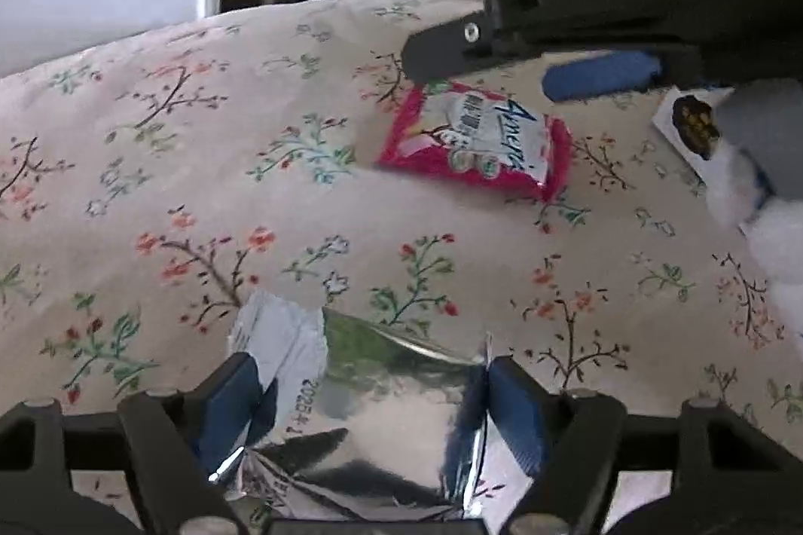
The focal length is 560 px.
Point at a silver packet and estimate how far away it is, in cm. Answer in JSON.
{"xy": [378, 432], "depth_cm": 11.5}
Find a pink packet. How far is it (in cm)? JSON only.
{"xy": [449, 129], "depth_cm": 25.3}
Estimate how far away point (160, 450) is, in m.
0.08
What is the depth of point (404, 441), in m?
0.12
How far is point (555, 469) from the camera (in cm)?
7.3
